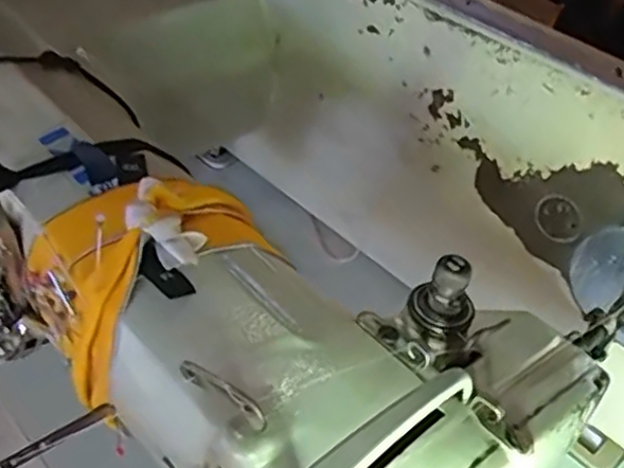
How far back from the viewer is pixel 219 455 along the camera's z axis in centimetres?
22.1

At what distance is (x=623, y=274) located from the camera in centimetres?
33.6

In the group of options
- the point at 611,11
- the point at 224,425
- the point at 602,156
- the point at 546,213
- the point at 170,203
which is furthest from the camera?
the point at 611,11

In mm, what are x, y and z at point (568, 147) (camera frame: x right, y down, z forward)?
(121, -41, 333)

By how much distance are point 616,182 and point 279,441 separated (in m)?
0.202

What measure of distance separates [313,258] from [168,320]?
0.273m

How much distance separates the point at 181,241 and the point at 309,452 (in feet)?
0.304

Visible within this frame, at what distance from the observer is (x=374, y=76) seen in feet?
1.339

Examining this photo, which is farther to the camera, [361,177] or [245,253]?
[361,177]

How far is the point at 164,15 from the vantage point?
1.344 feet

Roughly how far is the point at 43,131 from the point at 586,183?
0.252m

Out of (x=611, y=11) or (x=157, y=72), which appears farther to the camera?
(x=611, y=11)

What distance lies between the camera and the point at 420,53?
1.233ft

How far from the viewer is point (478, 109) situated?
0.362 m

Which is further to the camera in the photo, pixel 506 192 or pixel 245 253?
pixel 506 192

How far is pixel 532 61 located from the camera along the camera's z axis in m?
0.332

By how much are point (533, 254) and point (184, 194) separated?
19.5cm

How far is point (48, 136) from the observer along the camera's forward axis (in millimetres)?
310

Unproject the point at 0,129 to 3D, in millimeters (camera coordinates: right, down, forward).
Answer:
(-141, -47, 317)

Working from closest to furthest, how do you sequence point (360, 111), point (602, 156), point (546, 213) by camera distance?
point (602, 156), point (546, 213), point (360, 111)

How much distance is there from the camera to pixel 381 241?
1.486 ft

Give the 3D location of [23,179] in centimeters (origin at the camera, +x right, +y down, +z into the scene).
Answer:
(-11.7, -2.2, 28.6)

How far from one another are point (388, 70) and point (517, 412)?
223mm
